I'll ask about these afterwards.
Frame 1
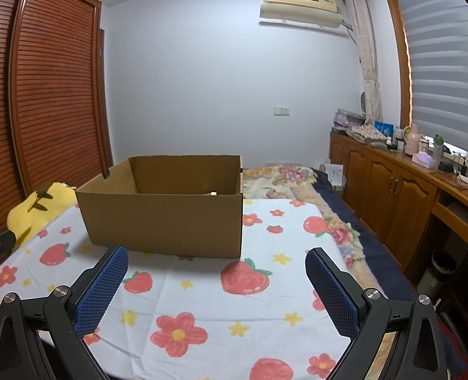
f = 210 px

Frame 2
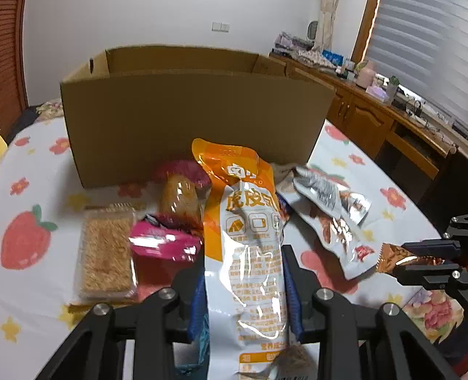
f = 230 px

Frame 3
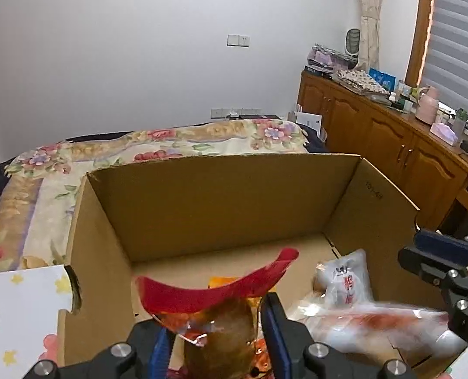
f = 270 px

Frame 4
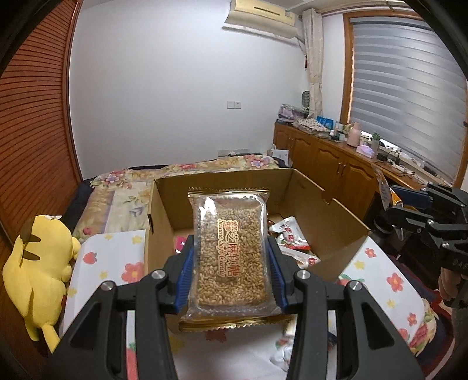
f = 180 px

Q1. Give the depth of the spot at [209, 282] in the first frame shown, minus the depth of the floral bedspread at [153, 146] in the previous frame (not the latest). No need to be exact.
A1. -79 cm

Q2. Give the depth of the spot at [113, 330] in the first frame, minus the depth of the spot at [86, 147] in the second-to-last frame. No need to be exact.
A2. -86 cm

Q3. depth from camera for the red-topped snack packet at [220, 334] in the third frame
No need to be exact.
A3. 9 cm

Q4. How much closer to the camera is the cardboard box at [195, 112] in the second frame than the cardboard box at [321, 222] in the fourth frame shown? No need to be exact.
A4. 11 cm

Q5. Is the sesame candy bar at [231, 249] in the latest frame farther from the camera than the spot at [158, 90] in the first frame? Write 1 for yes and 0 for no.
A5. 0

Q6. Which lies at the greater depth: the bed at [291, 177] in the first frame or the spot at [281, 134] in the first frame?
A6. the spot at [281, 134] in the first frame

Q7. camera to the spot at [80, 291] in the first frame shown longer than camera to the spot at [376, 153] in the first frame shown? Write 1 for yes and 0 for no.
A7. 0

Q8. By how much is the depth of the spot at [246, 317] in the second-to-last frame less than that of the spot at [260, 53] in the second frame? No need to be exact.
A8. 196 cm

